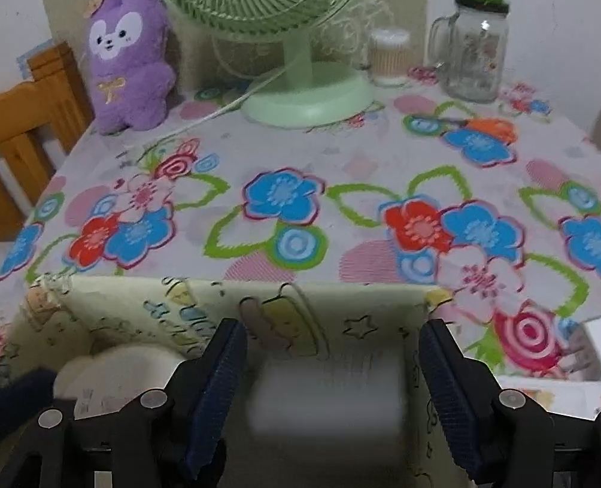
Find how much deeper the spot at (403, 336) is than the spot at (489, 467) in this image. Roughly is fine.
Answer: 8 cm.
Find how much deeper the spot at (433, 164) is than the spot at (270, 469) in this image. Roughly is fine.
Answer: 17 cm.
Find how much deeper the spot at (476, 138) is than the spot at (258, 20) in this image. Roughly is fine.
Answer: 6 cm.
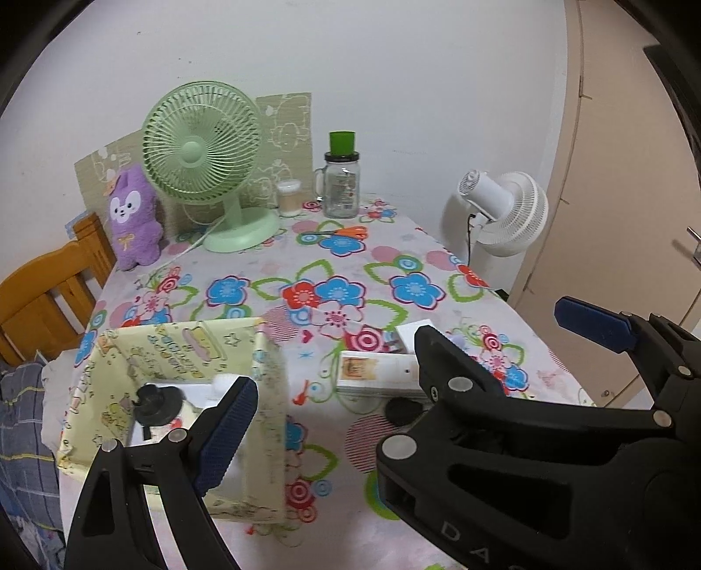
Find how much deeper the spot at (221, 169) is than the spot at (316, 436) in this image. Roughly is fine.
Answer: 10 cm.
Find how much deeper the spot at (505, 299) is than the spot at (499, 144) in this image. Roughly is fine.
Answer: 66 cm.
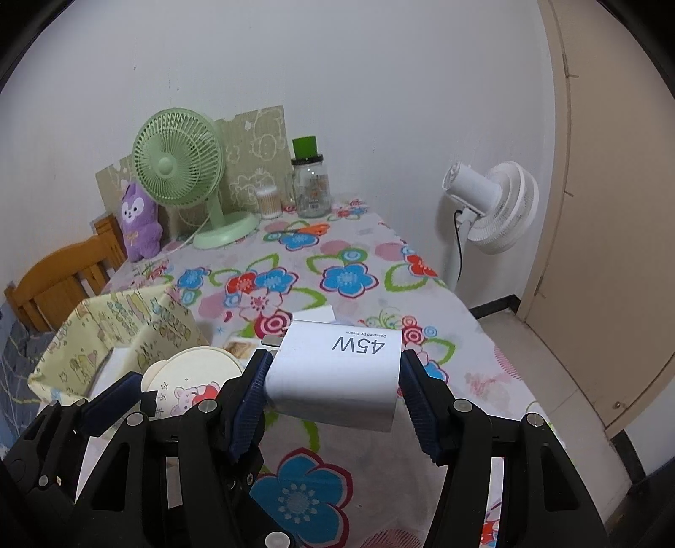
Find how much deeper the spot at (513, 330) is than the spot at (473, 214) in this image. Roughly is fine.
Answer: 47 cm.
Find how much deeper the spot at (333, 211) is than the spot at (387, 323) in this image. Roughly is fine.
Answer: 31 cm.
